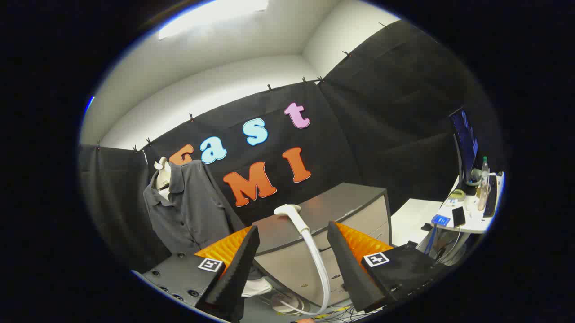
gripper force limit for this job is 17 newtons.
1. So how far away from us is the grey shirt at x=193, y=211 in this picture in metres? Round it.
The grey shirt at x=193, y=211 appears at a camera distance of 0.46 metres.
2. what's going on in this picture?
a fisheye view from a gripper shows a dark shirt on a hanger, a garment steamer head with a pale hose, and colourful letters on a black curtain.
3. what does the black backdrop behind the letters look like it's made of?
some kind of fabric
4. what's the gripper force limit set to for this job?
it's set to 17 newtons.
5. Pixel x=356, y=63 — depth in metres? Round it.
The depth at pixel x=356, y=63 is 0.85 metres.
